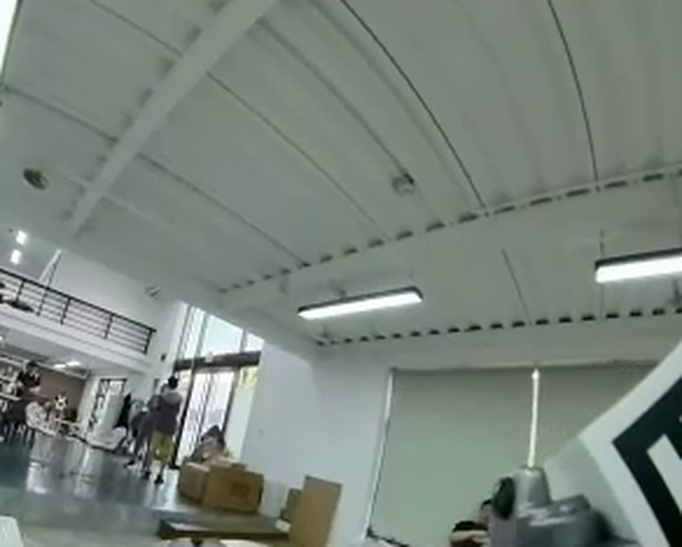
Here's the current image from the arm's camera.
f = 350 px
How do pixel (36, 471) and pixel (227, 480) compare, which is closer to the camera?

Pixel (36, 471).

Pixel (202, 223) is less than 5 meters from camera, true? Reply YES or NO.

YES.

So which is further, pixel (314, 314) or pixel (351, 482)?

Pixel (351, 482).

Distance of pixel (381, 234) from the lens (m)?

Around 2.88 meters.

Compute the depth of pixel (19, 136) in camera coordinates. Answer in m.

Around 1.78 meters.

